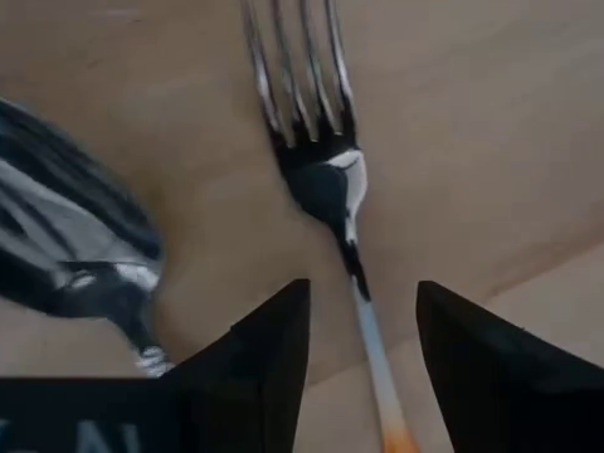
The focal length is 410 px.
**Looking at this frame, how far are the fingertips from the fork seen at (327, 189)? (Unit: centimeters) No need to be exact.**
3 cm

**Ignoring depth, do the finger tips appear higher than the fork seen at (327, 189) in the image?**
no

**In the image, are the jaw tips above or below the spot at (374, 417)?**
above

